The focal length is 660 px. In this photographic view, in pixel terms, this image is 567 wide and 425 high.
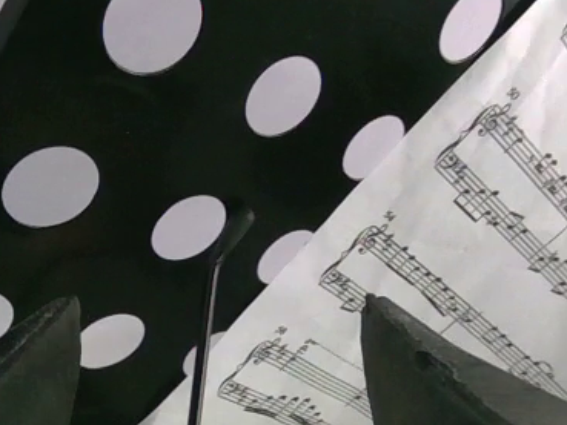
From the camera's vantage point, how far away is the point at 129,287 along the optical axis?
0.579ft

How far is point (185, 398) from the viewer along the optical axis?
222 millimetres

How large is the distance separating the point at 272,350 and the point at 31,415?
0.402 feet

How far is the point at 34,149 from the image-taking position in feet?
0.444

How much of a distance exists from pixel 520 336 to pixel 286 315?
9.1 centimetres

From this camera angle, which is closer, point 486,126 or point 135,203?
point 135,203

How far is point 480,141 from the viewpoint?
212 mm

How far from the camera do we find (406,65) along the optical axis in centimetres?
18.4

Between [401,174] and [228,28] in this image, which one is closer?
[228,28]

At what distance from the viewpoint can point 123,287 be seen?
17.6 cm

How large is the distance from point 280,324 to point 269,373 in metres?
0.020

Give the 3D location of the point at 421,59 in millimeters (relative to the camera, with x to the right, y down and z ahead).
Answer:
(37, -42, 186)

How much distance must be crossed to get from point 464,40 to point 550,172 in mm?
59

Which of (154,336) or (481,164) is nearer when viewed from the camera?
(154,336)

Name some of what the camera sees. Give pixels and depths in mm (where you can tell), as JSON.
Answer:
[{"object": "wire page holder", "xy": [202, 370]}, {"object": "desk", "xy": [186, 94], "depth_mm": 149}]

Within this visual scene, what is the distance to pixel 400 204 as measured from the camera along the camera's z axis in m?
0.213

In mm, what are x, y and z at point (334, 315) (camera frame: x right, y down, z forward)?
(16, 35, 223)

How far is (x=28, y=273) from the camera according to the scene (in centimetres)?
15.4
